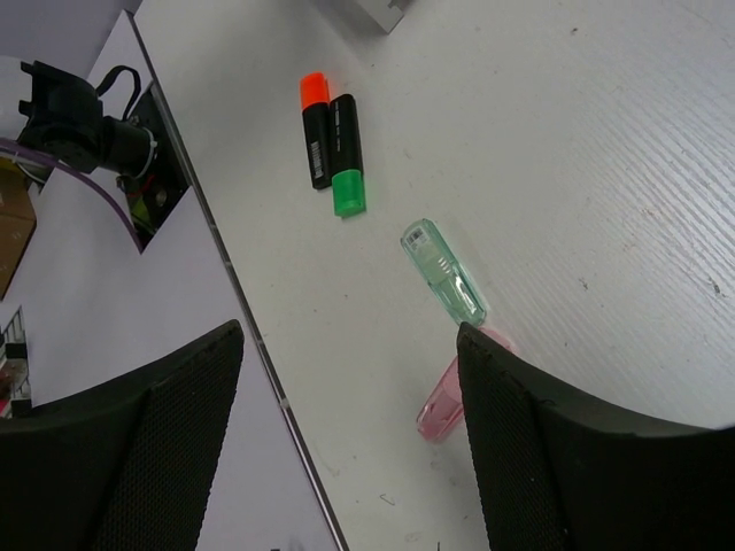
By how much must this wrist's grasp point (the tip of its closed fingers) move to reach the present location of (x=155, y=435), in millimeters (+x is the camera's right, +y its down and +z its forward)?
(-36, 14, -61)

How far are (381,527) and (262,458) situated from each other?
0.129 metres

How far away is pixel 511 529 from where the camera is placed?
93mm

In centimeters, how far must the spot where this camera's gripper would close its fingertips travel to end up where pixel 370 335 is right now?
19.8

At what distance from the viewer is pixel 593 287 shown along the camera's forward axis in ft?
0.848

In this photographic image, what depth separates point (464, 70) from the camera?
32.6 cm

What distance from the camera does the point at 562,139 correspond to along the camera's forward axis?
279mm

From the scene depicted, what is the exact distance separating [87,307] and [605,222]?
670 mm

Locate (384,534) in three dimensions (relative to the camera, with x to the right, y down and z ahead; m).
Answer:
(0.012, 0.180, 0.318)

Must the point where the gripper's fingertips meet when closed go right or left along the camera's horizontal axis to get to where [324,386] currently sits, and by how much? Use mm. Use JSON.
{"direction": "left", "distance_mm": 29}

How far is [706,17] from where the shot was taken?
24.2cm

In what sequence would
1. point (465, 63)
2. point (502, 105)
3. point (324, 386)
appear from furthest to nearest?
point (324, 386), point (465, 63), point (502, 105)

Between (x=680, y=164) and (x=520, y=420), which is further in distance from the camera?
(x=680, y=164)

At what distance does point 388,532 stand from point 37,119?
1.617 feet

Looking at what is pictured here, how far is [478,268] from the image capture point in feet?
0.987

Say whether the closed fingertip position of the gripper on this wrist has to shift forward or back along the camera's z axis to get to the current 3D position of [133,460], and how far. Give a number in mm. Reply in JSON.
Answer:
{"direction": "back", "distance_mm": 69}

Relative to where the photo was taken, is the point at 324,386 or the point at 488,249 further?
the point at 324,386

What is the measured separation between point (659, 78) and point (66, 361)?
78.2 centimetres

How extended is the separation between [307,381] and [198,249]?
21.5 cm

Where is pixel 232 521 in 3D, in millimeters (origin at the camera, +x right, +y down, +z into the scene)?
(-124, 219, 408)

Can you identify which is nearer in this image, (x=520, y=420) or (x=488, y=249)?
(x=520, y=420)

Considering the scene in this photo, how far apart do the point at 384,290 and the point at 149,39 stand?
22.20 inches

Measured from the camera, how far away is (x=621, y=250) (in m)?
0.252

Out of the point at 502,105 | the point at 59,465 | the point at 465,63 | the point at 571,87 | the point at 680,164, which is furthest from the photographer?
the point at 465,63

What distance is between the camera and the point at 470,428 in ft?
0.427

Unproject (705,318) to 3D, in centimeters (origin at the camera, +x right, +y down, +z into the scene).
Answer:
(17.2, 1.8, 22.6)

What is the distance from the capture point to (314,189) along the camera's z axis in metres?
0.401
